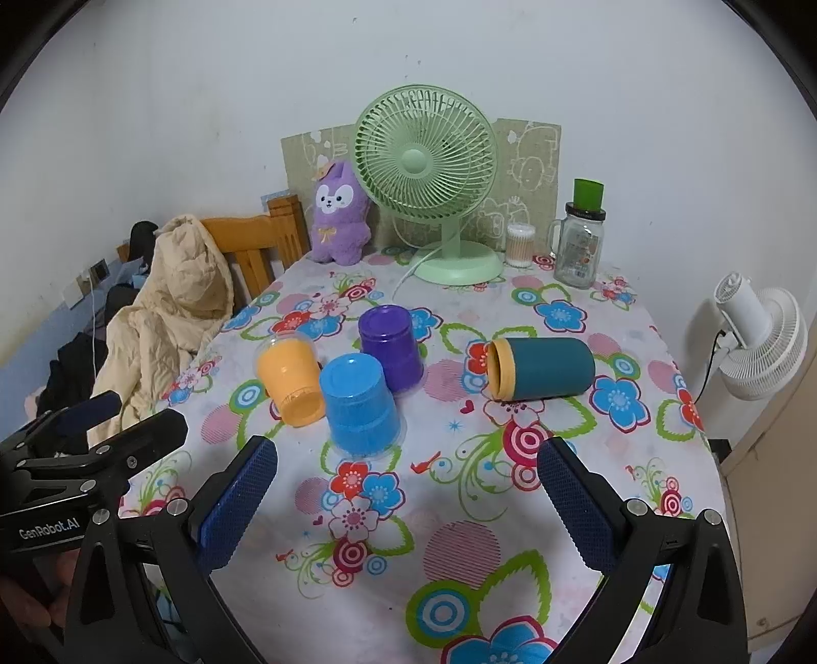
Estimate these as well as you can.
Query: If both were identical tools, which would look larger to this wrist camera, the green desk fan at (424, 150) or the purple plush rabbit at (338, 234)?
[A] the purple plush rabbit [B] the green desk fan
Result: B
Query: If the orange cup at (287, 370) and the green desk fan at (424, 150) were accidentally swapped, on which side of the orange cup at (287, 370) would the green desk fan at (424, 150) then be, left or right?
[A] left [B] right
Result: A
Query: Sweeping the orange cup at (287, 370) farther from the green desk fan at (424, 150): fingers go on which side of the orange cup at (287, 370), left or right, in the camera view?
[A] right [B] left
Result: A
